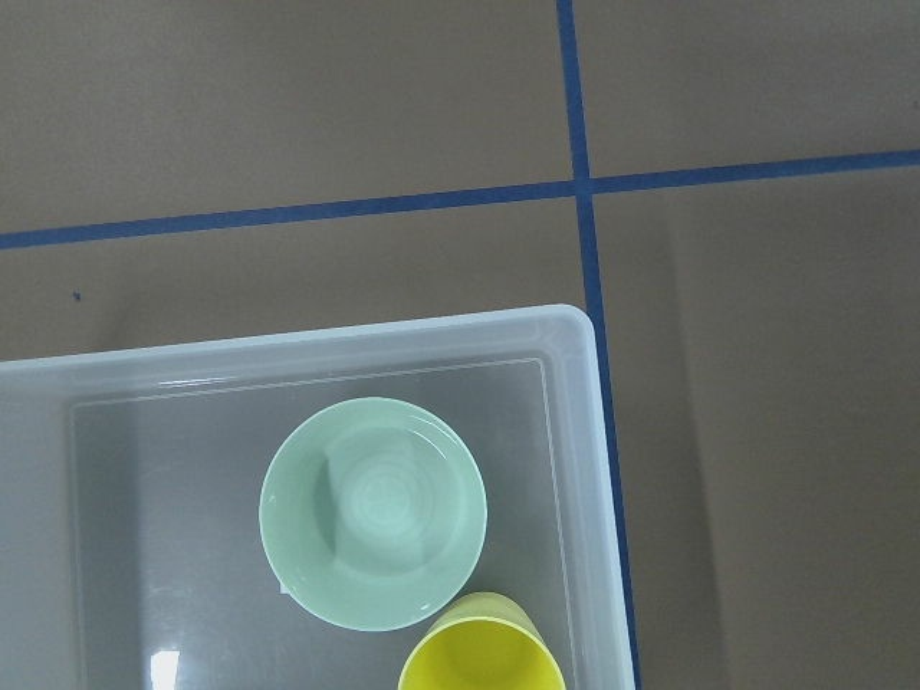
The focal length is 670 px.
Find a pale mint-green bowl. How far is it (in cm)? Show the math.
Pixel: (371, 512)
Endpoints: (373, 397), (373, 631)
Size in the image = 631 - 397 = 234 px
Physical size ≈ 12.2 cm
Depth = focal length · physical size / size in the image = 670 · 12.2 / 234 = 34.9 cm
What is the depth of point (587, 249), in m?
0.40
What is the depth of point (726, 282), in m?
0.39
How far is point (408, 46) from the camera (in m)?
0.41
